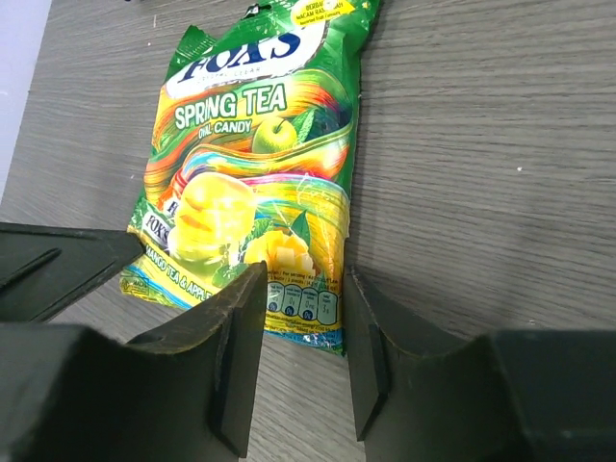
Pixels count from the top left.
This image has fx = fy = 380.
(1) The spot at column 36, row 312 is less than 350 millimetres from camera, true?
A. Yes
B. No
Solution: A
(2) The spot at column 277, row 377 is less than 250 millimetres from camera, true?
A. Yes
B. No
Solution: A
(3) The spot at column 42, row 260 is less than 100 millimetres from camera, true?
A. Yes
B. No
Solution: B
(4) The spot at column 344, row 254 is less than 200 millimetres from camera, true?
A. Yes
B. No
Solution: A
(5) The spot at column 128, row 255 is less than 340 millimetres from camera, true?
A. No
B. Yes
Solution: B
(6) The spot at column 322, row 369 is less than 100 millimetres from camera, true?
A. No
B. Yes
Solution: A
